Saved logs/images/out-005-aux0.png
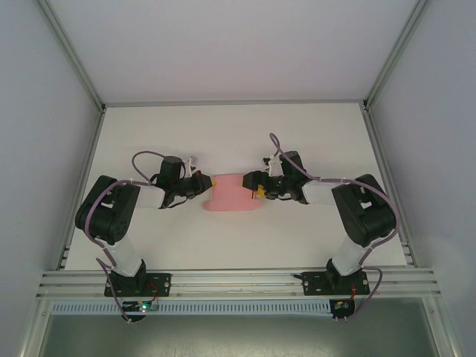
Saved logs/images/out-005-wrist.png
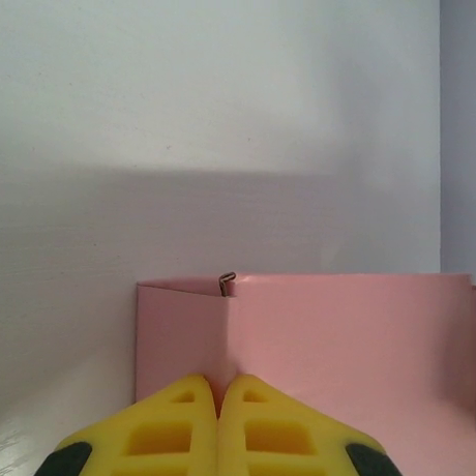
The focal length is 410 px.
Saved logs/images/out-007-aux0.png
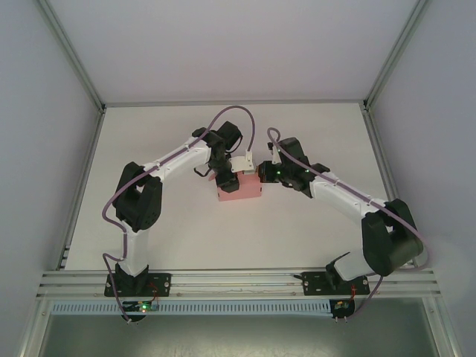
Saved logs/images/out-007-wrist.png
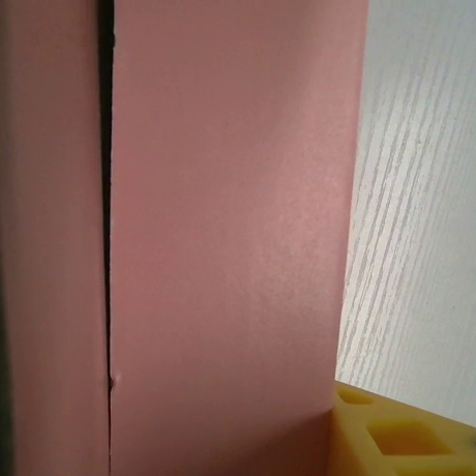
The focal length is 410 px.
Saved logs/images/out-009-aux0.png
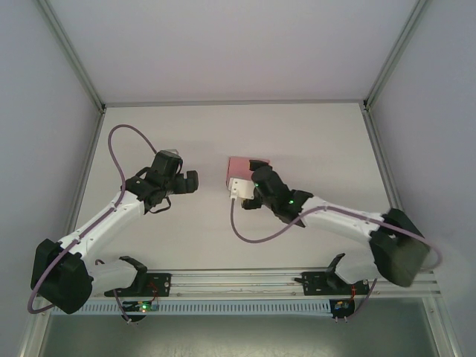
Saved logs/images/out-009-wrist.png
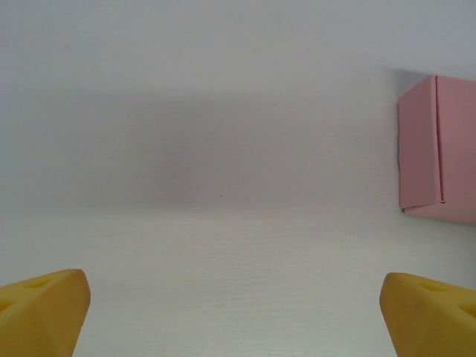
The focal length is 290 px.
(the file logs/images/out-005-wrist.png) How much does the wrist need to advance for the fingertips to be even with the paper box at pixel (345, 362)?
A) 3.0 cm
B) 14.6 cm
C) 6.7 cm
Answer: A) 3.0 cm
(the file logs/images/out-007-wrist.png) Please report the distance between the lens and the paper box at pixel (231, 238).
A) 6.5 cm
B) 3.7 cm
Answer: A) 6.5 cm
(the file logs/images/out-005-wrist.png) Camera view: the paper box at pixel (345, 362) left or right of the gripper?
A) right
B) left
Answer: A) right
